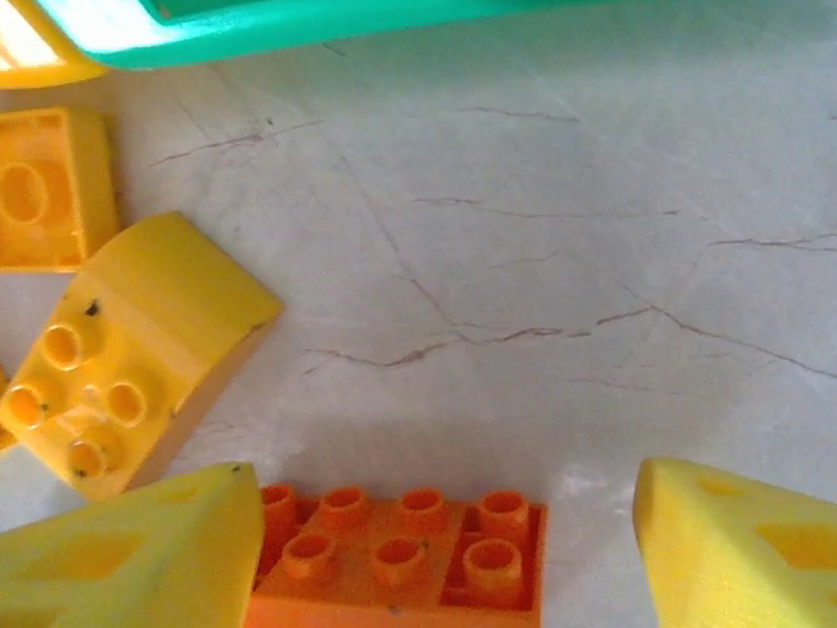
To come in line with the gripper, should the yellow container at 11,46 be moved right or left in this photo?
right
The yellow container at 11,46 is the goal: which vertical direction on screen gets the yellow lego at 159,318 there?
up
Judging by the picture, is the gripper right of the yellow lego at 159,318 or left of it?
right
